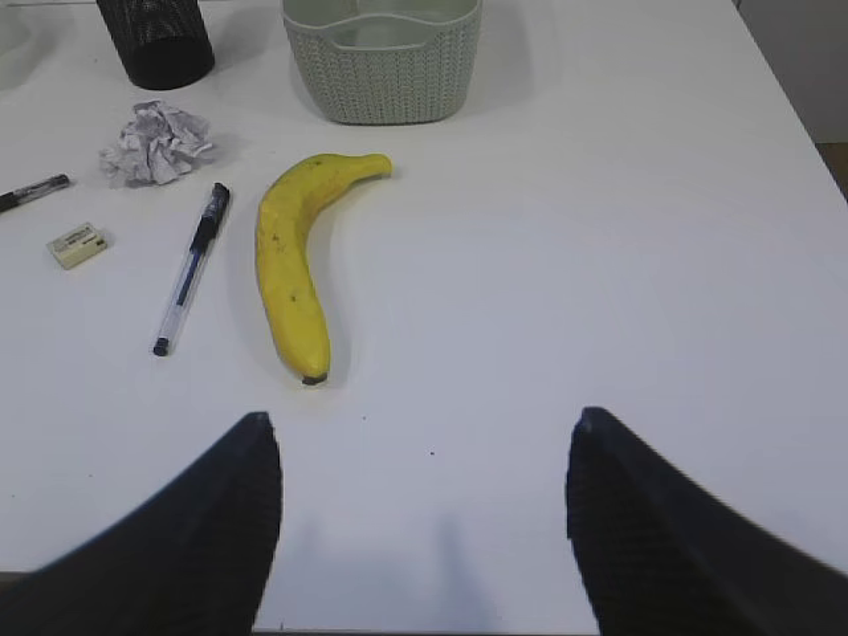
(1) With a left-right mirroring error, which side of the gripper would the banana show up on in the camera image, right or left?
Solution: Right
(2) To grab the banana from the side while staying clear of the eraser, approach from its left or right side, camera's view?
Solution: Right
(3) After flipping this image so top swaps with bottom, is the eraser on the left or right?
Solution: Left
